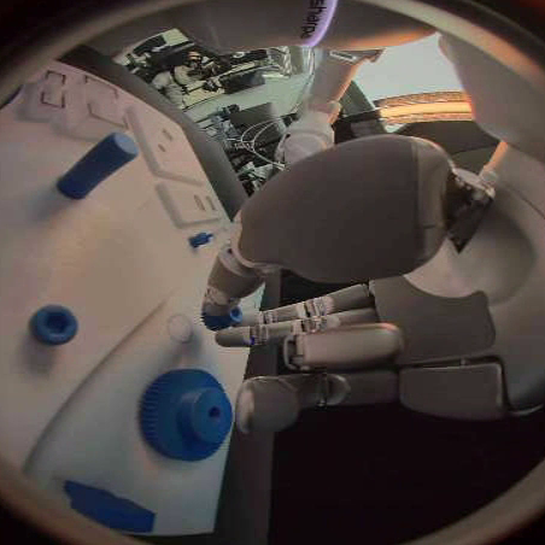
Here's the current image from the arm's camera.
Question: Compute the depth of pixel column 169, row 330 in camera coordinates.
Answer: I'd say 10.3 cm.

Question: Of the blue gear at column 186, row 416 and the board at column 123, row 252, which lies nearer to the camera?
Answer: Pretty sure it's the blue gear.

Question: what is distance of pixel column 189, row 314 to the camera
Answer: 12.9 cm.

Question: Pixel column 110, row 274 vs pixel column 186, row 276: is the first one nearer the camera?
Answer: yes

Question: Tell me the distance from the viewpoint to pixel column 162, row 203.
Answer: 14.6 cm or so.

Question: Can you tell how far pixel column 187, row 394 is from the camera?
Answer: It's roughly 7.1 cm from the lens.

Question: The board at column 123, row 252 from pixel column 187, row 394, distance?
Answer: It's about 9.2 cm.

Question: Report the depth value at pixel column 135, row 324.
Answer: 7.6 cm from the camera.

